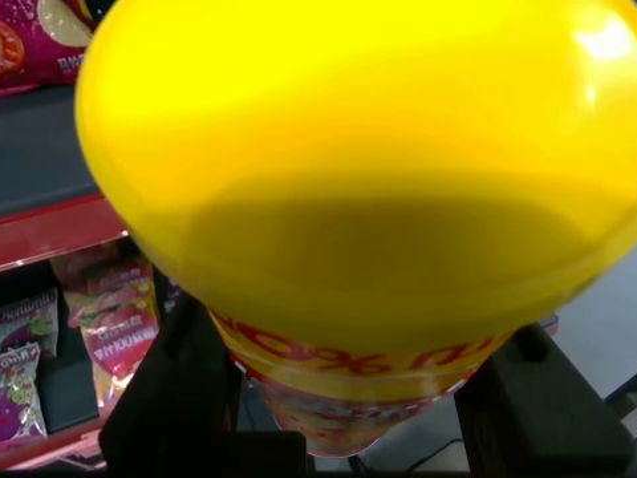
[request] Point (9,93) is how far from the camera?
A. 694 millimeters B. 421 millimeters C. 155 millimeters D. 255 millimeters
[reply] B
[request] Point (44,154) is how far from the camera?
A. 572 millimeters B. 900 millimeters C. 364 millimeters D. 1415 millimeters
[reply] C
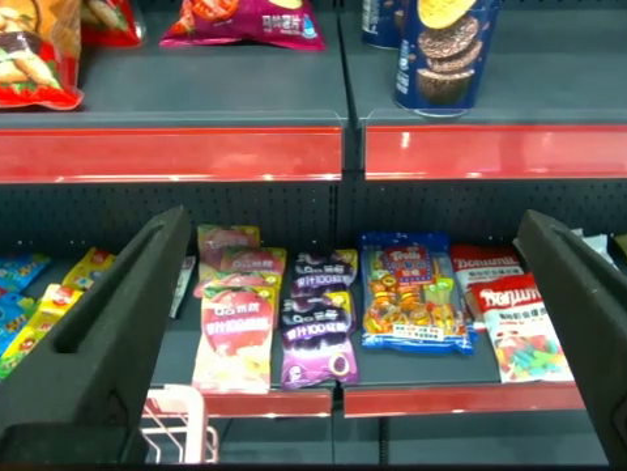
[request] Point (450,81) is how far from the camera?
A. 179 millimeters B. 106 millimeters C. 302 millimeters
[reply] C
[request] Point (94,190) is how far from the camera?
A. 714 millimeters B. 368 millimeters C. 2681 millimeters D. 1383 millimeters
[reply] A
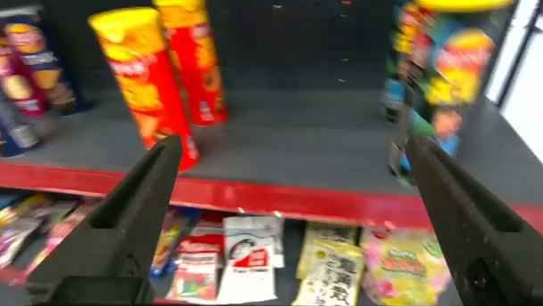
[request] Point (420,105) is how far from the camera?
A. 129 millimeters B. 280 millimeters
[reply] B
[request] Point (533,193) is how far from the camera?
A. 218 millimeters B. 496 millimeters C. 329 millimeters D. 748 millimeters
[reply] C
